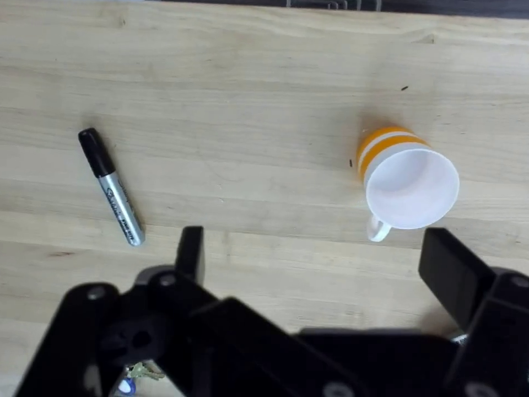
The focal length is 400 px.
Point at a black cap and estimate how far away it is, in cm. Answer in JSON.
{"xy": [96, 153], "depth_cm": 42.0}
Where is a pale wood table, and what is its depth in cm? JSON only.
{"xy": [241, 110], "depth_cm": 40.5}
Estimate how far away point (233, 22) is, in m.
0.372
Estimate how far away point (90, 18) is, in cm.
38.4
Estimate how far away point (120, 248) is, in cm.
49.1
